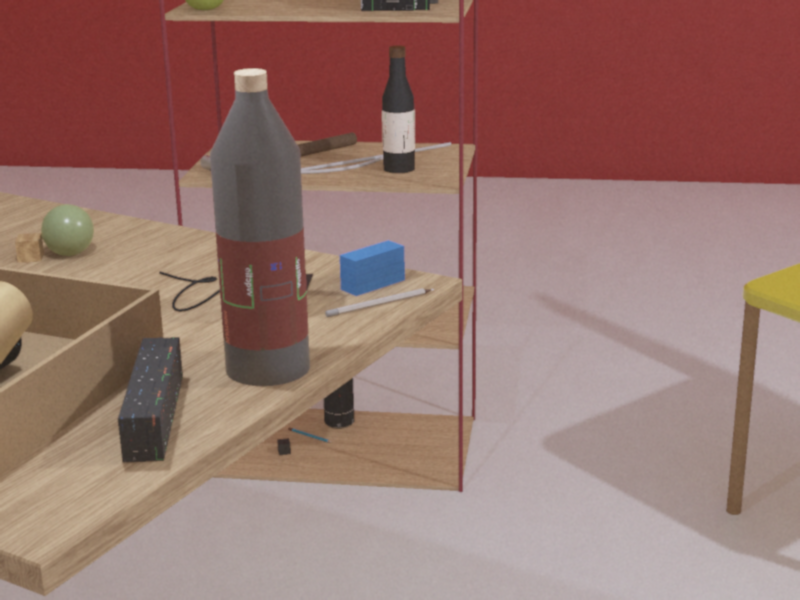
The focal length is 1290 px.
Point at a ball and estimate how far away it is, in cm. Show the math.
Pixel: (67, 230)
Opposite edges: (41, 230), (93, 230)
Apparent span = 93 - 41 = 52 px
Physical span ≈ 6.5 cm
Distance = focal length · physical span / apparent span = 1290 · 6.5 / 52 = 161.2 cm
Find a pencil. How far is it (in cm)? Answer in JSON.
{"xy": [376, 302], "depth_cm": 150.0}
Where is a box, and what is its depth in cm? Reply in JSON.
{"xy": [151, 400], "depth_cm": 118.1}
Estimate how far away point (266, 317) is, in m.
1.28
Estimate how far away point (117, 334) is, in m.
1.30
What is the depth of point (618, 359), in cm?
311.4
